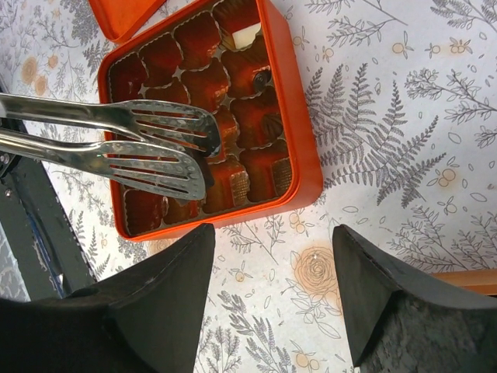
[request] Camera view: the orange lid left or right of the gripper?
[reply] Left.
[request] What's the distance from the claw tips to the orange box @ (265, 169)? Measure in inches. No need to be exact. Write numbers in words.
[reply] Five inches.
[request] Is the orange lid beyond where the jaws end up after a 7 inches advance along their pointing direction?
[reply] Yes.
